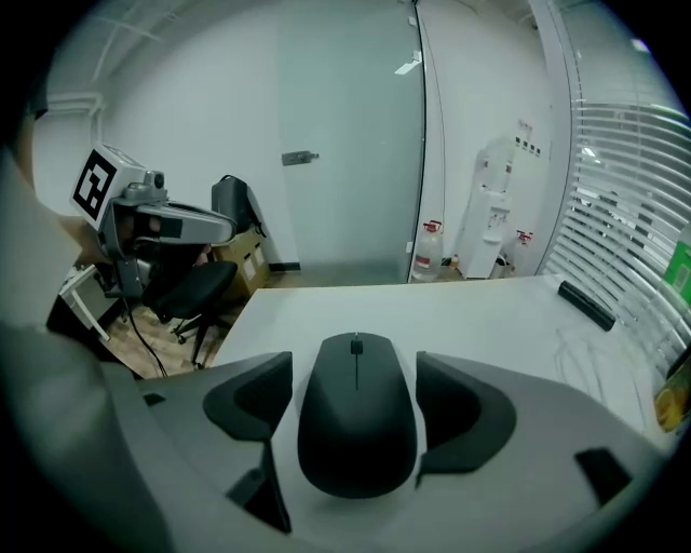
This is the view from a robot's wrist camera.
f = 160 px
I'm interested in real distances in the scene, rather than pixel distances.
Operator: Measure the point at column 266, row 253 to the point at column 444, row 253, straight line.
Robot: 72.4in
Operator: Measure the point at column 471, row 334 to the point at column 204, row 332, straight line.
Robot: 59.7in
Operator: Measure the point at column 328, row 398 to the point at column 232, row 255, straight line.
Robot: 53.2in
